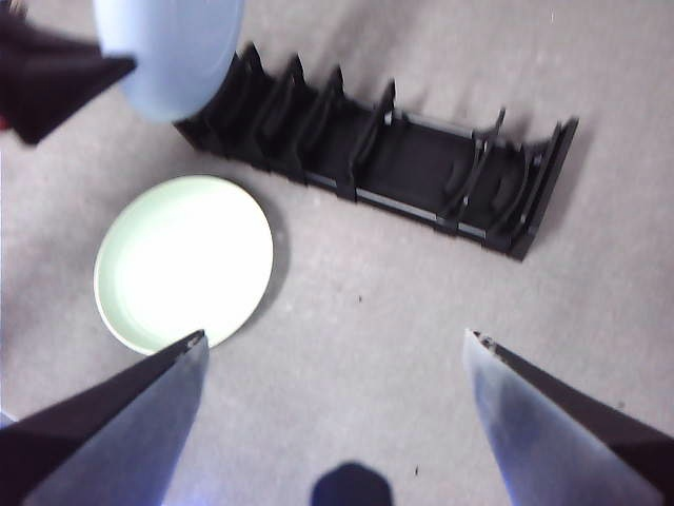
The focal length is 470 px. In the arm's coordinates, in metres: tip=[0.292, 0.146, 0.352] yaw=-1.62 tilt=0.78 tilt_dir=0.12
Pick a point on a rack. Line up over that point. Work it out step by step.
Rack: at (390, 158)
Spot straight below the gripper: (401, 416)
Error right in the image ≈ -0.001 m
Error up in the image ≈ 0.266 m
Image right, in the arm's axes = (cos(yaw), sin(yaw)) = (cos(-1.62), sin(-1.62)) = (-0.049, -0.999)
Image up, in the arm's axes = (-sin(yaw), cos(yaw)) = (0.999, -0.049)
Move = error right × image right + error up × image up = -0.001 × (-0.049, -0.999) + 0.266 × (0.999, -0.049) = (0.266, -0.012) m
Goal = tip + move = (0.292, 0.146) + (0.266, -0.012) = (0.558, 0.134) m
Length of the move = √(0.266² + (-0.012)²) = 0.266 m
Already lined up (within 0.02 m)? 0.266 ≥ 0.02, so no
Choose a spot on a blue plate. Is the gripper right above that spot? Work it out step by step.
Blue plate: at (170, 47)
Spot straight below the gripper: (401, 416)
Error right in the image ≈ -0.150 m
Error up in the image ≈ 0.244 m
Image right, in the arm's axes = (cos(yaw), sin(yaw)) = (cos(-1.62), sin(-1.62)) = (-0.049, -0.999)
Image up, in the arm's axes = (-sin(yaw), cos(yaw)) = (0.999, -0.049)
Move = error right × image right + error up × image up = -0.150 × (-0.049, -0.999) + 0.244 × (0.999, -0.049) = (0.251, 0.138) m
Goal = tip + move = (0.292, 0.146) + (0.251, 0.138) = (0.543, 0.284) m
Length of the move = √(0.251² + 0.138²) = 0.286 m
Lined up (within 0.02 m)? 0.286 ≥ 0.02, so no
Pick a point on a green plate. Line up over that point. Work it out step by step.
Green plate: at (184, 265)
Spot straight below the gripper: (401, 416)
Error right in the image ≈ -0.233 m
Error up in the image ≈ 0.160 m
Image right, in the arm's axes = (cos(yaw), sin(yaw)) = (cos(-1.62), sin(-1.62)) = (-0.049, -0.999)
Image up, in the arm's axes = (-sin(yaw), cos(yaw)) = (0.999, -0.049)
Move = error right × image right + error up × image up = -0.233 × (-0.049, -0.999) + 0.160 × (0.999, -0.049) = (0.171, 0.225) m
Goal = tip + move = (0.292, 0.146) + (0.171, 0.225) = (0.463, 0.371) m
Length of the move = √(0.171² + 0.225²) = 0.283 m
Already lined up (within 0.02 m)? 0.283 ≥ 0.02, so no
